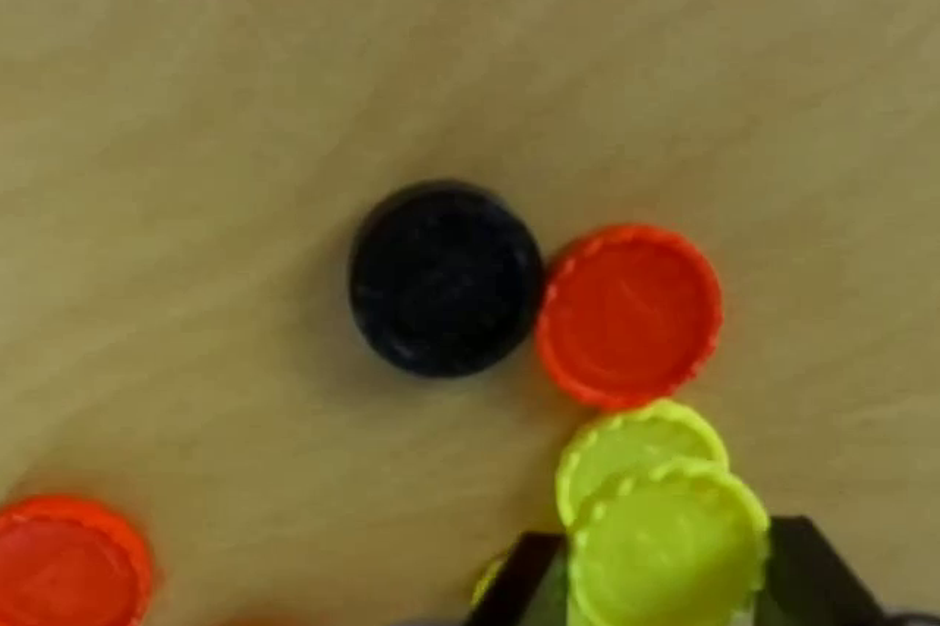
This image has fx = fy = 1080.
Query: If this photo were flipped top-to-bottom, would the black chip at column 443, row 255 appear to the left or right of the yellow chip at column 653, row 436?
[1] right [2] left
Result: [2] left
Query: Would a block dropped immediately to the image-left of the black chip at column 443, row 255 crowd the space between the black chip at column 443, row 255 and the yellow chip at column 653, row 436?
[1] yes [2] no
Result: [2] no
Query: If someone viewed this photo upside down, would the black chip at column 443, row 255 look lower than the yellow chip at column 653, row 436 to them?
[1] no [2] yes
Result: [2] yes
